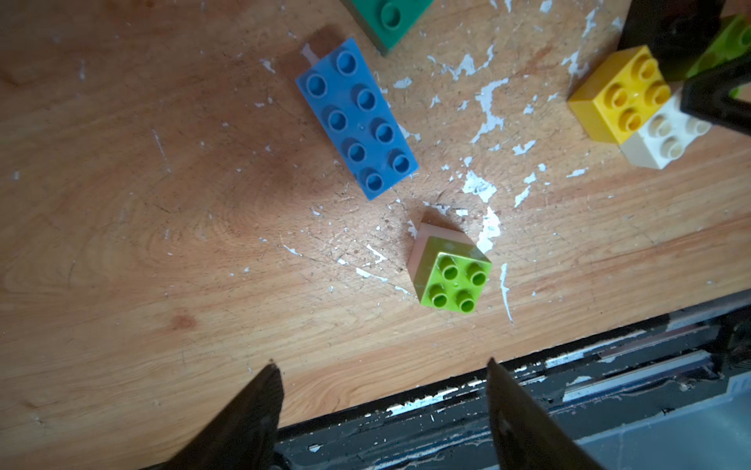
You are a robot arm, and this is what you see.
If the lime green lego brick at (x=452, y=275) were in the middle of the frame, which direction, right or left, would the camera turn to put the yellow brick at (x=624, y=92) there instead? -> right
If the yellow brick at (x=624, y=92) drifted to the left in the image and the long blue eight-stud plastic brick at (x=340, y=90) didn't move, would the two get closer horizontally? -> yes
